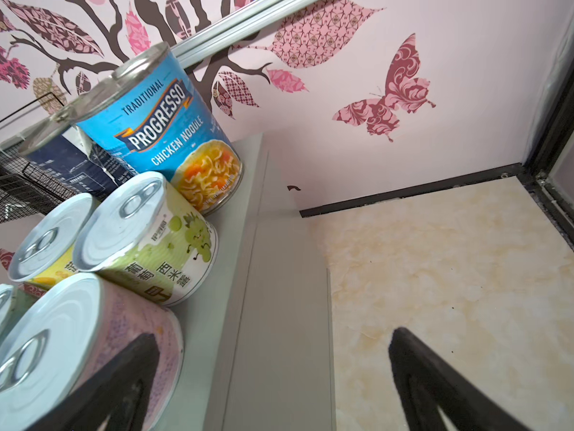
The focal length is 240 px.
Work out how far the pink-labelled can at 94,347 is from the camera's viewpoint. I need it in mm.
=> 106 millimetres
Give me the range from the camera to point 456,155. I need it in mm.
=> 542 millimetres
